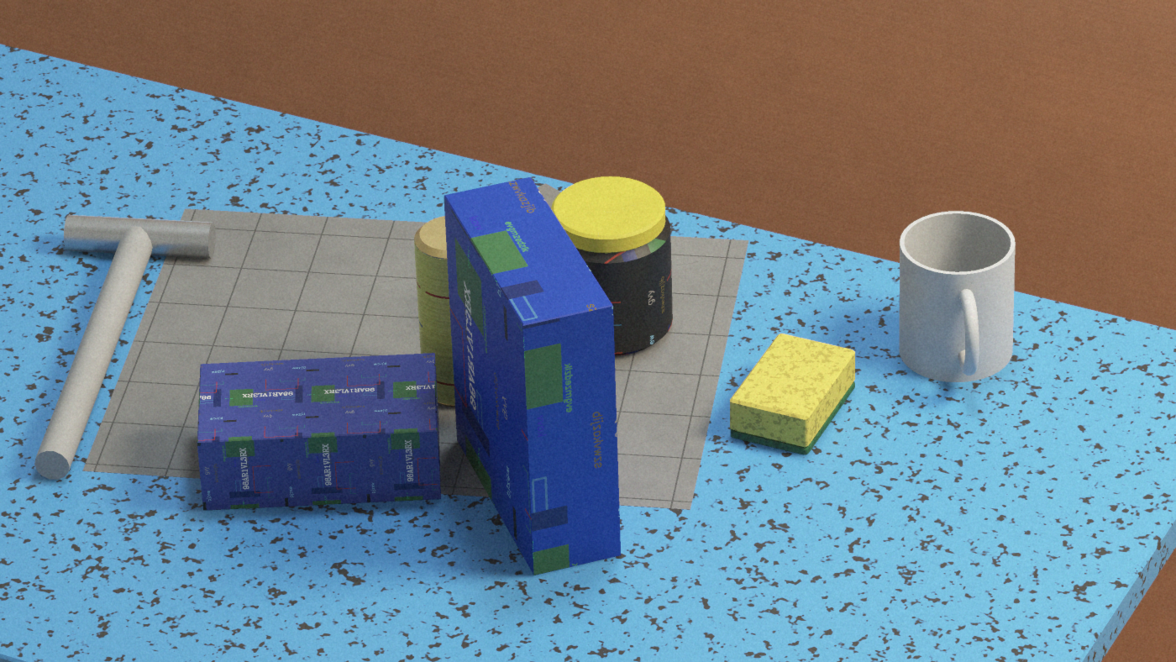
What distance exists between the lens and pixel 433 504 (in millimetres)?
3447

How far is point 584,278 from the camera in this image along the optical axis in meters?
3.30

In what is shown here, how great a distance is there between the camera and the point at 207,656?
10.869 ft

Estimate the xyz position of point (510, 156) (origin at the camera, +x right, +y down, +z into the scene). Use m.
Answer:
(-0.065, -0.146, 4.173)

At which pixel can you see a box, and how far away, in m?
[318,432], 3.420 m

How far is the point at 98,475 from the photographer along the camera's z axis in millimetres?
3486

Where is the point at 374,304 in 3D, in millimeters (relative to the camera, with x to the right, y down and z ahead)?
(-157, -19, 3654)

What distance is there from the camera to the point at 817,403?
3.48 metres

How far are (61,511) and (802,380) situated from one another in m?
0.53

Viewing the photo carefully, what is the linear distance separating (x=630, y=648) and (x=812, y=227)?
829 mm

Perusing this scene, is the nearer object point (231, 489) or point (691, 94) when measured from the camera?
point (231, 489)

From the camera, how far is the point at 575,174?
415.0cm

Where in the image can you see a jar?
(623,253)

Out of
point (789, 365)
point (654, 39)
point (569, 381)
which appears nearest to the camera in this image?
point (569, 381)

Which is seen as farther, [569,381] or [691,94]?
[691,94]

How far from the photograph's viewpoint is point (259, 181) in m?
3.80

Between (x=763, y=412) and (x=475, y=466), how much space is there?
0.671 feet

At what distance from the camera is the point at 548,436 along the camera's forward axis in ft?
10.88

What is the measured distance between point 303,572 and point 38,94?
0.68 metres
